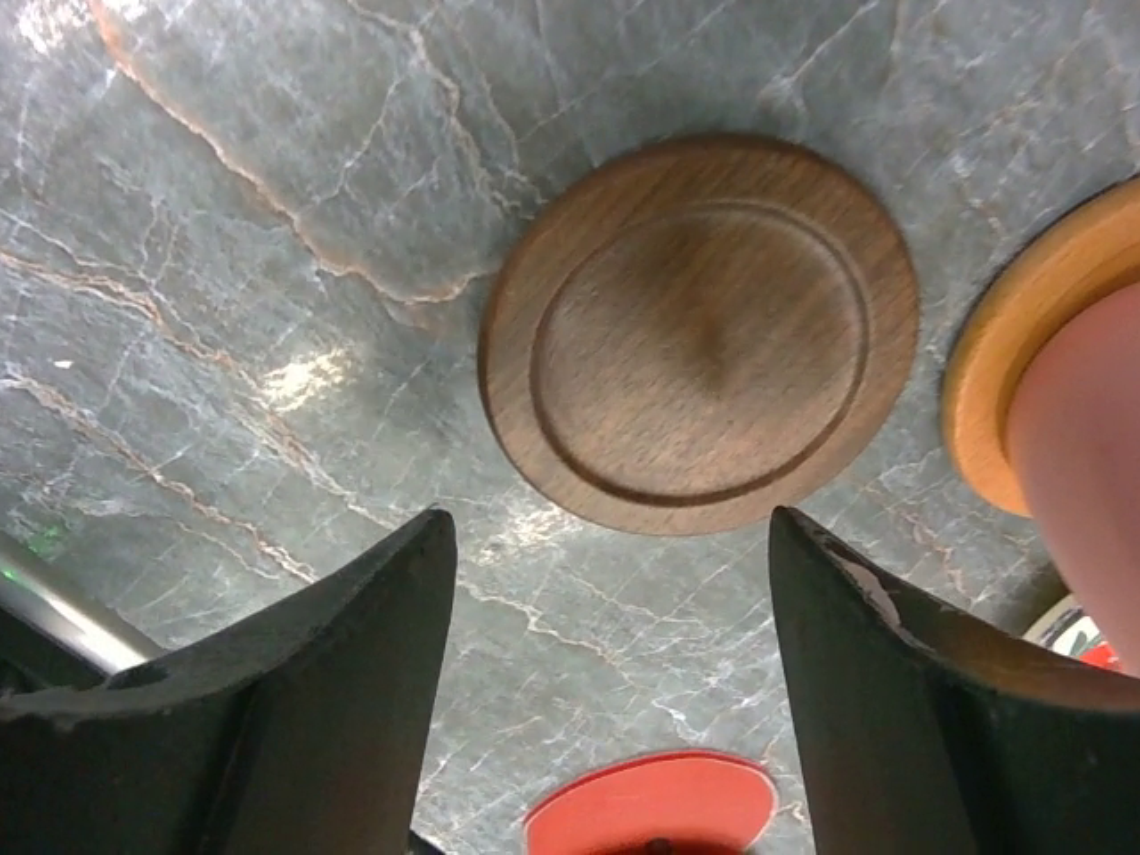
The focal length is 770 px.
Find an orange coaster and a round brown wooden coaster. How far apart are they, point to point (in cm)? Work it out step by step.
Orange coaster: pixel (681, 802), depth ~ 25.8 cm
Round brown wooden coaster: pixel (697, 330), depth ~ 15.3 cm
Difference across the image ~ 14.5 cm
Depth difference = 25.8 - 15.3 = 10.5 cm
Distance = sqrt(difference across the image**2 + depth difference**2) = sqrt(14.5**2 + 10.5**2) = 17.9 cm
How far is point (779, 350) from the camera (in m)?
0.158
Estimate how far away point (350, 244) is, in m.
0.137
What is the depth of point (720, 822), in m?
0.269
